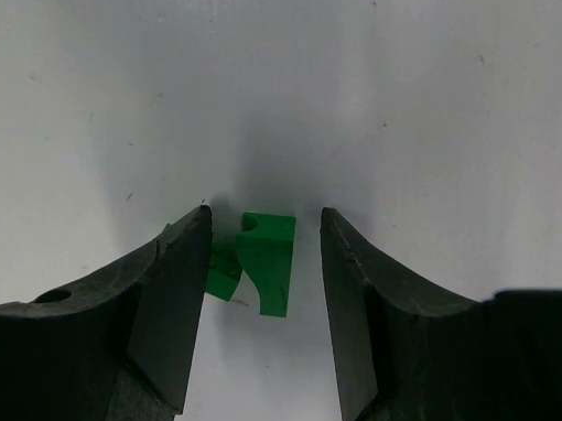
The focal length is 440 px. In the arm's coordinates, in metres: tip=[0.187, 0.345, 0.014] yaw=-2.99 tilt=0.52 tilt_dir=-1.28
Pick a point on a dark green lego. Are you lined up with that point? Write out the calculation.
Dark green lego: pixel (268, 263)
Going straight down, the gripper lands at: (264, 214)
Gap right in the image ≈ 0.002 m
Gap up in the image ≈ -0.012 m
Image right, in the arm's axes = (cos(yaw), sin(yaw)) = (cos(-2.99), sin(-2.99)) = (-0.989, -0.151)
Image up, in the arm's axes = (-sin(yaw), cos(yaw)) = (0.151, -0.989)
Move = gap right · image right + gap up · image up = 0.002 · (-0.989, -0.151) + (-0.012) · (0.151, -0.989) = (-0.004, 0.012) m
New position = tip + move = (0.187, 0.345) + (-0.004, 0.012) = (0.183, 0.357) m
Length of the move = √((-0.004)² + 0.012²) = 0.013 m
Lined up (within 0.02 m)? 0.013 < 0.02, so yes
